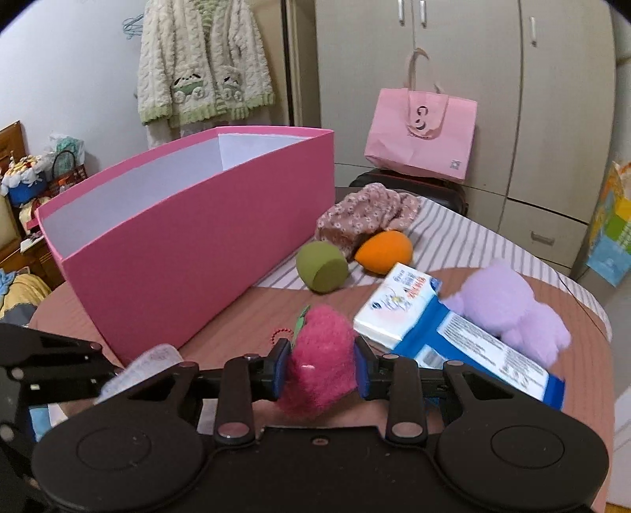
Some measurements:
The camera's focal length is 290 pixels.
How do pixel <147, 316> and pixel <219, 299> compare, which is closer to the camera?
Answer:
pixel <147, 316>
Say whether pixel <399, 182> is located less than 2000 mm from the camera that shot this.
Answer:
yes
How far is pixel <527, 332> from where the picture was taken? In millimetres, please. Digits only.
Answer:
172
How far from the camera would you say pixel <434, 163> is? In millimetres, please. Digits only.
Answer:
743
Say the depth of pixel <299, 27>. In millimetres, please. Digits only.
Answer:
892
